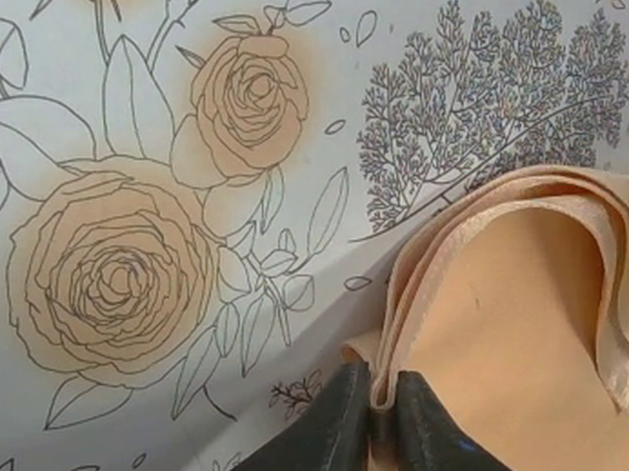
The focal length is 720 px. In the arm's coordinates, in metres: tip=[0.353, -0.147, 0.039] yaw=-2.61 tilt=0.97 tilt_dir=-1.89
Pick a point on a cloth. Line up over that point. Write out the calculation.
Cloth: at (149, 104)
Spot straight below the gripper: (310, 356)
Gap right in the picture ≈ -0.036 m
Gap up in the picture ≈ 0.057 m
Picture right, in the arm's axes = (cos(yaw), sin(yaw)) = (cos(-2.61), sin(-2.61)) = (-0.862, -0.507)
Picture up, in the arm's axes = (-sin(yaw), cos(yaw)) = (0.507, -0.862)
Move = gap right × picture right + gap up × picture up = -0.036 × (-0.862, -0.507) + 0.057 × (0.507, -0.862) = (0.060, -0.031) m
New position = tip + move = (0.353, -0.147) + (0.060, -0.031) = (0.413, -0.178) m
Distance to move = √(0.060² + (-0.031)²) = 0.068 m
Lined up before the move (within 0.02 m)? 0.068 ≥ 0.02, so no
